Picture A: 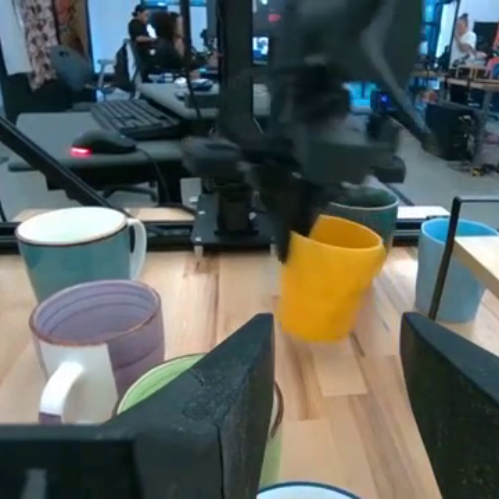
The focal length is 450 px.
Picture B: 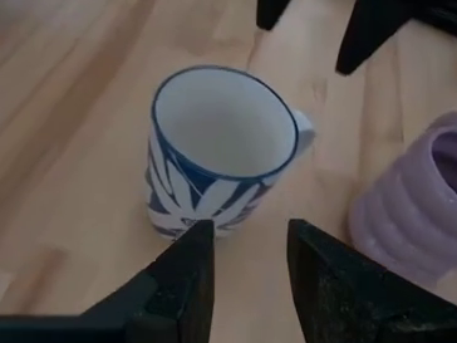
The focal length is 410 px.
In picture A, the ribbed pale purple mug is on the left.
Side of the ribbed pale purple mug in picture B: right.
